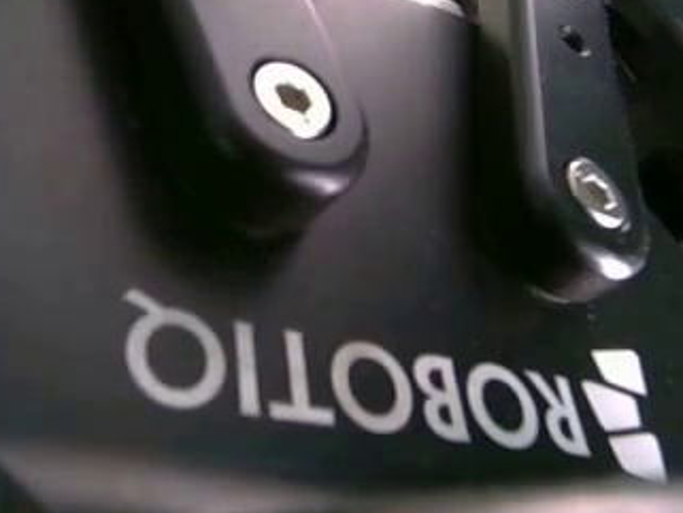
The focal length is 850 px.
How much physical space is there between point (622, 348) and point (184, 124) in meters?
0.053

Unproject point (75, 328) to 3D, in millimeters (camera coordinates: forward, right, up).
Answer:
(62, -20, -5)

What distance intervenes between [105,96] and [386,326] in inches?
1.28

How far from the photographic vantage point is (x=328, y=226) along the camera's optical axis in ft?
0.259

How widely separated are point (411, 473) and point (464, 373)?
0.012 m

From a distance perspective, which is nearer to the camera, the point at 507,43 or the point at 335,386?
the point at 335,386

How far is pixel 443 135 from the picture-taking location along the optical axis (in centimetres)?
9.5

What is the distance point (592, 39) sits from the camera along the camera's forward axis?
0.110 meters

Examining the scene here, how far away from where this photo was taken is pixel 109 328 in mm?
63

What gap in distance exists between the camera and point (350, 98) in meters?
0.078

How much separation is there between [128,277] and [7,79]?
20 millimetres

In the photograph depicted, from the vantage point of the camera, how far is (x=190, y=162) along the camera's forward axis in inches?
2.77

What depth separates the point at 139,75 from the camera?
7.5 cm

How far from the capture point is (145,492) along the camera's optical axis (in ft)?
0.195

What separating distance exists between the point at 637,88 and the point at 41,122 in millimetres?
99

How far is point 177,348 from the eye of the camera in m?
0.065

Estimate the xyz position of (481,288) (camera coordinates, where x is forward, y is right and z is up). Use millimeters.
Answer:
(87, 14, -3)

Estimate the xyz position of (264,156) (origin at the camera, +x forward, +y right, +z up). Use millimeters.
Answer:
(68, -6, 8)

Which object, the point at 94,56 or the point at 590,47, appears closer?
the point at 94,56

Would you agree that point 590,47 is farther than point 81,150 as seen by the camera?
Yes
